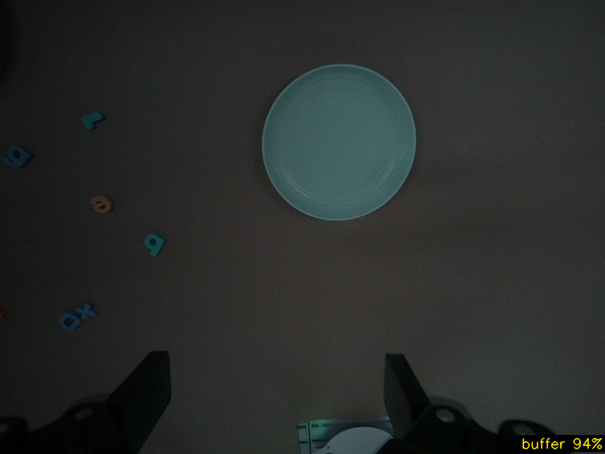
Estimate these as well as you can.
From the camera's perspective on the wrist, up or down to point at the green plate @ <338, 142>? up
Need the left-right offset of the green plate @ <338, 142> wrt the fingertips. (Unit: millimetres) right by 59
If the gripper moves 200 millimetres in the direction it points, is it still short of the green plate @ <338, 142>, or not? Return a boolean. True
